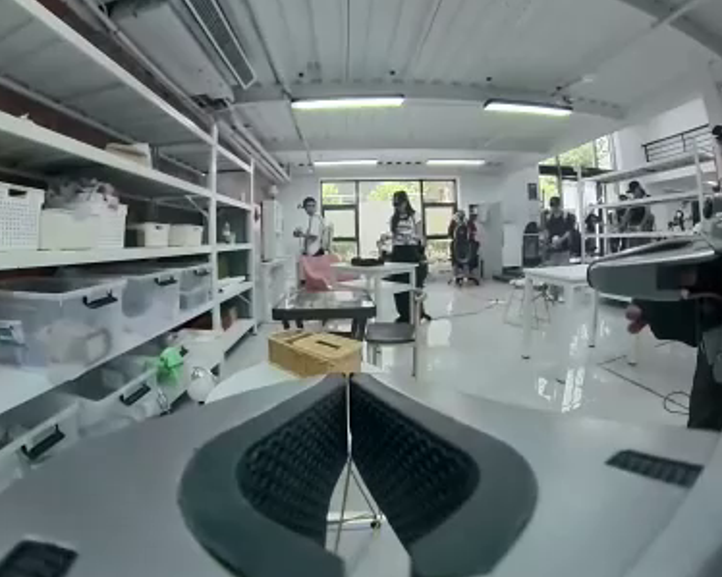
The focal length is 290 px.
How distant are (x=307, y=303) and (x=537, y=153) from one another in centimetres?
546.8

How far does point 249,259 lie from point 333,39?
2.423 metres

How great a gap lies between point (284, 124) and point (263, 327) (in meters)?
3.053

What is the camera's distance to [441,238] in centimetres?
525.2

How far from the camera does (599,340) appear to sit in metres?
2.520

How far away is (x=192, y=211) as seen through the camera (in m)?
2.706

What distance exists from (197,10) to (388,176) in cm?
427.3

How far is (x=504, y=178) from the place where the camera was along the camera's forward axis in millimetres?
5214

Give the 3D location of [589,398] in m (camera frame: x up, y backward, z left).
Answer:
(-0.786, -1.670, -1.508)

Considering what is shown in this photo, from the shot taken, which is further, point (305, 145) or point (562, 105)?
point (305, 145)

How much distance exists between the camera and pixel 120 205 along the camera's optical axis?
1.114 metres

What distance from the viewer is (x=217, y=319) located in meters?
2.161

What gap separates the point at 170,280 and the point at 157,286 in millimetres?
92

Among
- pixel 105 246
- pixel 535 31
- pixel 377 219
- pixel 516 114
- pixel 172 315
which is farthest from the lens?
pixel 377 219

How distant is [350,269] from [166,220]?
1815 millimetres

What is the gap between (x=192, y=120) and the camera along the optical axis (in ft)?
8.495

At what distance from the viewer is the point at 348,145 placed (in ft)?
15.399

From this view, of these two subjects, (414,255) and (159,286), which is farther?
(414,255)

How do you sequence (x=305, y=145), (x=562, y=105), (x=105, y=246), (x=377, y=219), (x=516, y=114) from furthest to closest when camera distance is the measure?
(x=377, y=219) > (x=305, y=145) > (x=516, y=114) > (x=562, y=105) > (x=105, y=246)

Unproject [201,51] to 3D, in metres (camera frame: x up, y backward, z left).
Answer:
(1.822, -1.628, 1.263)

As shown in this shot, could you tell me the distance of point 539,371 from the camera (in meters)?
2.174

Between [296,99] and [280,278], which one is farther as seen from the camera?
[280,278]

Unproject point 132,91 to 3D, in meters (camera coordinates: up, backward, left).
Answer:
(0.957, -1.022, 1.177)
